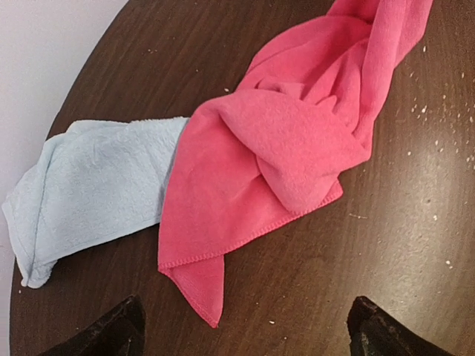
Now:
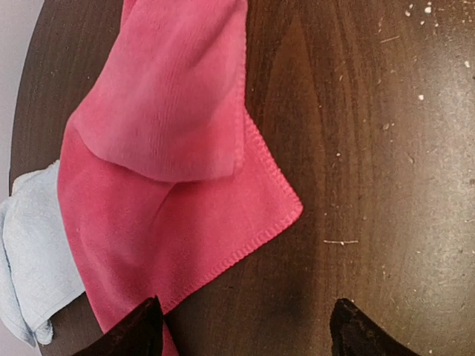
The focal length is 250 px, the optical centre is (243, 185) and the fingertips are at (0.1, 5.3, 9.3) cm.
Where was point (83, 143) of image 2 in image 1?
[222, 121]
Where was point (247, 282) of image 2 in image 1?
[299, 233]
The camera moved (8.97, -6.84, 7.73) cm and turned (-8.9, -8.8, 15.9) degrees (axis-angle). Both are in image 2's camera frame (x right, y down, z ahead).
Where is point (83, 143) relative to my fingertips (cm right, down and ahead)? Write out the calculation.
Same point in image 1: (222, 121)
Lens distortion: too large to triangulate
Depth by eye: about 14.0 cm
Right of the camera: about -10.6 cm
Down from the camera: about -2.8 cm
From the fingertips = (right, down, depth) - fingertips = (-10.6, -2.8, 14.0) - (0.1, 5.3, 9.3) = (-10.7, -8.1, 4.7) cm
Between the fingers? no
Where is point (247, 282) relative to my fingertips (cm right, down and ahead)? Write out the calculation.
Same point in image 1: (299, 233)
Lens distortion: small
With the camera's turn undone = (299, 233) rotated by (8.9, 8.8, -15.9) degrees = (346, 172)
Shift in y = 172 - 282 = -110 px
Pixels from centre = 172 - 185 = -13 px
Depth = (focal length * move down - pixels from centre * move ahead) / shift = (250 * (-6.84) - (-13) * 7.73) / (-110) = (-1710 - (-100.49)) / (-110) = -1609.51 / (-110) = 14.6 cm
Right of the camera: about 0.2 cm
Down from the camera: about 6.0 cm
From the fingertips = (right, down, depth) - fingertips = (0.2, 6.0, 14.6) - (0.1, 5.3, 9.3) = (0.1, 0.7, 5.3) cm
Between the fingers? no
